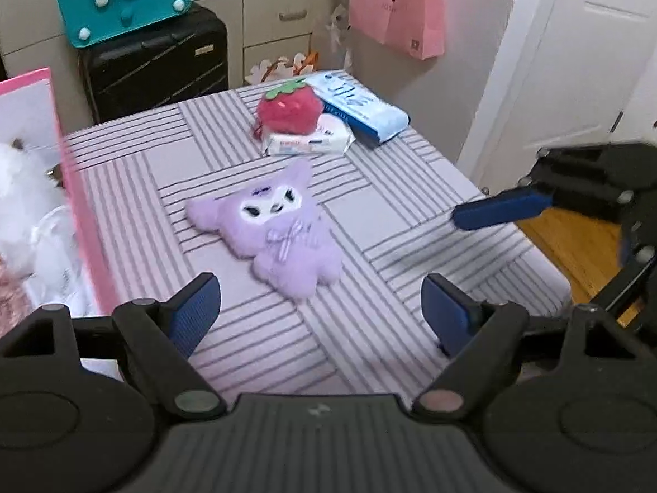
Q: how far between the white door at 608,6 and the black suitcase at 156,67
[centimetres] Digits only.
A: 117.4
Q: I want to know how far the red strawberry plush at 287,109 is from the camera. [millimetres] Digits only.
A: 363
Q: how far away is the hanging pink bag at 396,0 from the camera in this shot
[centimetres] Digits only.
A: 95.0
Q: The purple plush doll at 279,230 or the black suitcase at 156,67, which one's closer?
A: purple plush doll
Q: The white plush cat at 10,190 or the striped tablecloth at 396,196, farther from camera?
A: striped tablecloth
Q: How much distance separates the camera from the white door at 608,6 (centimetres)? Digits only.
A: 85.1
